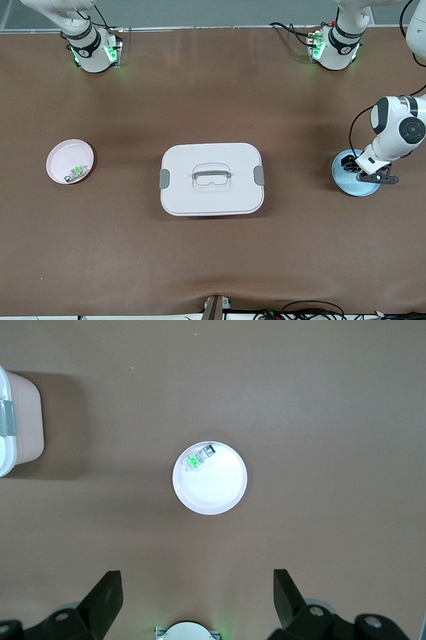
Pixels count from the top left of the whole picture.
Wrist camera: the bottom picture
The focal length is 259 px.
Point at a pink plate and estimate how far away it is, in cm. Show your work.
Position in the image: (220, 489)
Edge pixels: (172, 478), (247, 478)
Apparent size = 247 - 172 = 75 px
Actual size ~ 18.6 cm
Depth = focal length * actual size / apparent size = 259 * 18.6 / 75 = 64.2 cm
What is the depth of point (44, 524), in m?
0.680
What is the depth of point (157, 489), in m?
0.663
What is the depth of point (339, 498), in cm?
66.6
